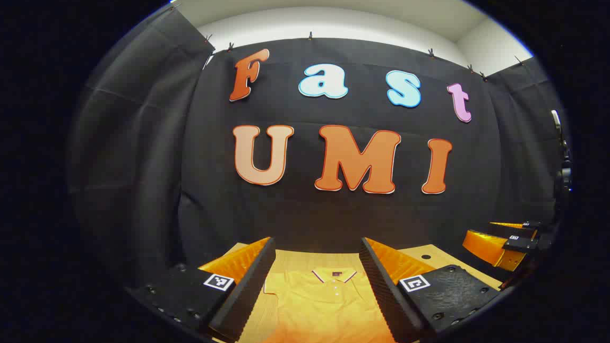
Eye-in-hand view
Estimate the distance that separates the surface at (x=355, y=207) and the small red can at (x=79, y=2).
Small red can not found.
Where in the image can you see a wooden table?
(x=297, y=262)
